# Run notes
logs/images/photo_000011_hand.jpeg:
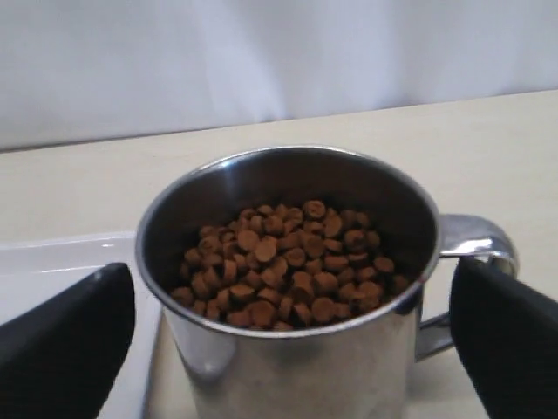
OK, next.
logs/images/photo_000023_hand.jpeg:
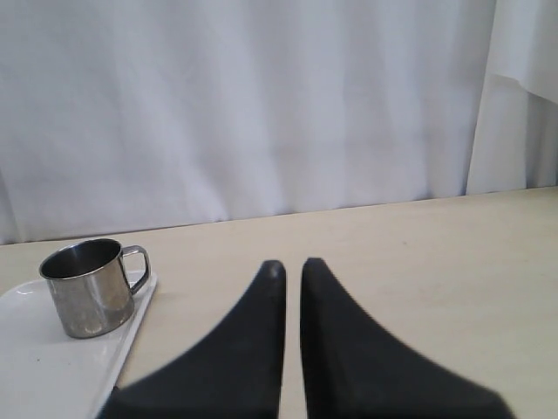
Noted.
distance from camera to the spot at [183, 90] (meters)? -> 0.629 m
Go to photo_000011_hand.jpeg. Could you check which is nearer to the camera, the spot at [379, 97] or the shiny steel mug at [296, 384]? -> The shiny steel mug at [296, 384]
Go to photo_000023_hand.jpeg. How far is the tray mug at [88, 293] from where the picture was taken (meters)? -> 0.446 m
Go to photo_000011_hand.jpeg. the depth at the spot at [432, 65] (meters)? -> 0.379 m
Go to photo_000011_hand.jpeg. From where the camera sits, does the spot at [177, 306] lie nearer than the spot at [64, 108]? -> Yes
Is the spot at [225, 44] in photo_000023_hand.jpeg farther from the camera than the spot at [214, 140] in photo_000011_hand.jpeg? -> Yes
